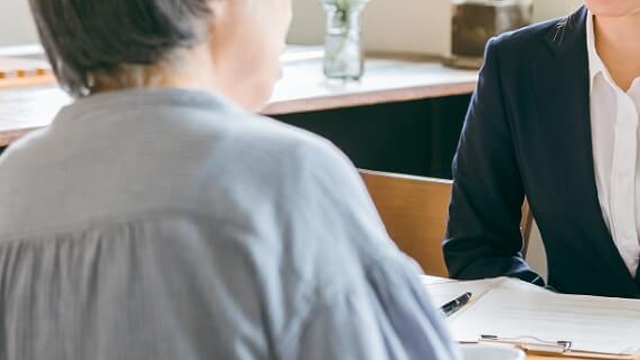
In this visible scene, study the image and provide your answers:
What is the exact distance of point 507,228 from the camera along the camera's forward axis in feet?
7.25

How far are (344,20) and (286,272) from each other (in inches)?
99.8

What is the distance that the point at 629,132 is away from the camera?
2121 millimetres

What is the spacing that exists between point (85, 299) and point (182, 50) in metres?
0.19

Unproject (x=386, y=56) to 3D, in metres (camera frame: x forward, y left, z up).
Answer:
(4.10, -0.18, 0.34)

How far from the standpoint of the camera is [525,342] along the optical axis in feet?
5.60

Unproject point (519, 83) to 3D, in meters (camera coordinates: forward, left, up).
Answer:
(2.20, -0.29, 0.14)

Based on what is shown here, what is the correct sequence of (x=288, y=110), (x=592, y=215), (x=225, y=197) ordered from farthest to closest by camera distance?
1. (x=288, y=110)
2. (x=592, y=215)
3. (x=225, y=197)

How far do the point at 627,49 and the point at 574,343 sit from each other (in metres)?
0.62

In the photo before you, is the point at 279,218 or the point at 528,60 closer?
the point at 279,218

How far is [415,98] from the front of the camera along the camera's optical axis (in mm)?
3588

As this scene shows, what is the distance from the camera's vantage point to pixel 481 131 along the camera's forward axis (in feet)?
7.29

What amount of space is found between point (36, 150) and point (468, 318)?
0.82 m

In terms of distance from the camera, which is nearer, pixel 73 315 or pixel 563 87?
pixel 73 315

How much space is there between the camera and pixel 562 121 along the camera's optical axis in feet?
7.04

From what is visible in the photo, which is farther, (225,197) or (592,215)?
(592,215)

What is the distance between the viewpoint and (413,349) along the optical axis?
3.43 feet

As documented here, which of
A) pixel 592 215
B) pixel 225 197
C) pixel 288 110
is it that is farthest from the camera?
pixel 288 110

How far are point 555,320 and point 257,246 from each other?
869mm

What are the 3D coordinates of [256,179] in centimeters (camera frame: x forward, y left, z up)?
(101, 4, 0)

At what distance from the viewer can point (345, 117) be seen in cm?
355

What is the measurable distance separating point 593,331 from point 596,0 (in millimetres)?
602

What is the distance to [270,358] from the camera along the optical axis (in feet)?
3.28
